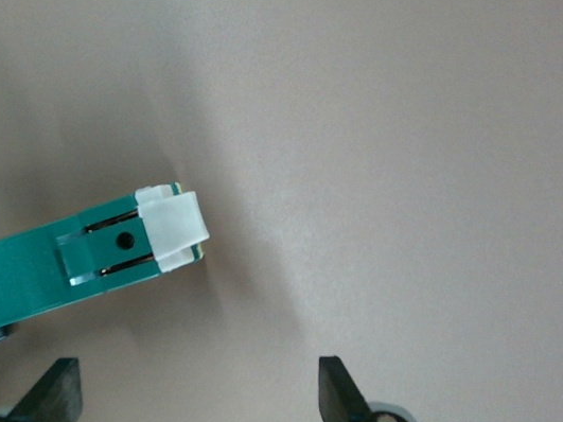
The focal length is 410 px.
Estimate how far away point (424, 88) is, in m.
0.240
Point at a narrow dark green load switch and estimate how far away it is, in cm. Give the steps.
Position in the image: (144, 234)
Edge pixels: (70, 216), (97, 294)
Apparent size = √((97 - 70)² + (294 - 216)²) = 83 px
True size ≈ 4.2 cm
Depth = focal length × true size / apparent size = 410 × 4.2 / 83 = 20.7 cm
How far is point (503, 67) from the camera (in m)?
0.240
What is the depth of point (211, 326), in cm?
24.3
